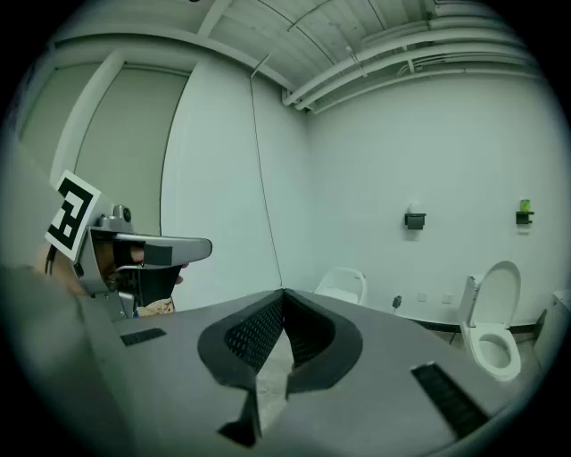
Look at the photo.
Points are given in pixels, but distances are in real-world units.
> How far is the spot at (369, 199) located from the spot at (202, 160)? Answer in a sentence.
The distance is about 150.0 cm.
> How far is the spot at (353, 290) located from the spot at (234, 262)? Answer in a sentence.
The distance is about 101.9 cm.
> How far is the spot at (276, 273) located from the spot at (189, 122)? Answer in a sentence.
The distance is about 147.5 cm.
> What's the distance to the spot at (353, 290) from the camera position? Answer in a sentence.
The depth is 102.1 cm.
> For this image, determine the depth of the spot at (276, 273). Answer in a sentence.
I'd estimate 127.4 cm.
